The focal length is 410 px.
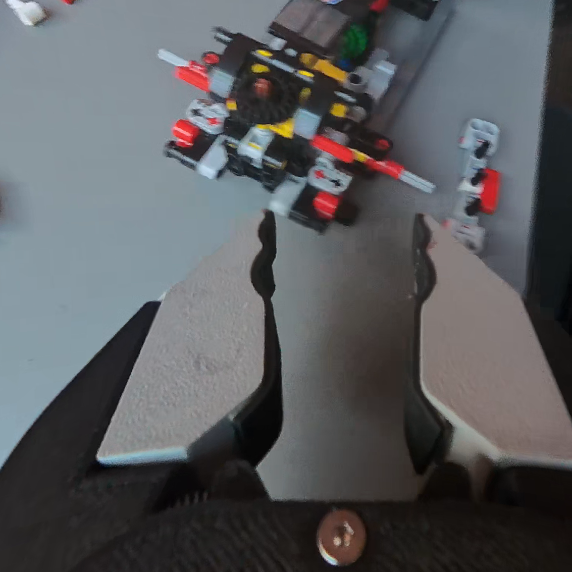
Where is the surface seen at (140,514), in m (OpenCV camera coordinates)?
(-0.019, 0.030, 0.062)

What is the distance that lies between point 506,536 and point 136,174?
0.182 meters

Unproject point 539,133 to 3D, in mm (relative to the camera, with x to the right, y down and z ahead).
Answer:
(136, -82, 193)

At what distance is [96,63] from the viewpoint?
0.659 ft

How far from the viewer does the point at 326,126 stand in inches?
5.73

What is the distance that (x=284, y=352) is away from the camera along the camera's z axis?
0.165 metres

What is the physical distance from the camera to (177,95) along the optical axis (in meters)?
0.197

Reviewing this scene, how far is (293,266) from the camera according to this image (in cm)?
17.5

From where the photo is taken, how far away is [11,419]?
0.527 ft

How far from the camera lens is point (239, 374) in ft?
0.260

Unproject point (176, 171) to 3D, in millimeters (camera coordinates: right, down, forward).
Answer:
(-46, -52, 186)

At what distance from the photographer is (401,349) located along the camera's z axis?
165mm

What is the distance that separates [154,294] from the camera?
0.172m
